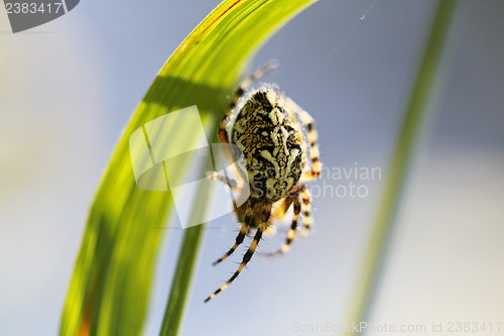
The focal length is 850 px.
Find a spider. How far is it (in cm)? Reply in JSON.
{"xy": [269, 161], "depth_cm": 8.9}
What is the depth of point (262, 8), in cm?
6.9
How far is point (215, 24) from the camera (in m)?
0.07
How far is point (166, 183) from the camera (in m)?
0.07
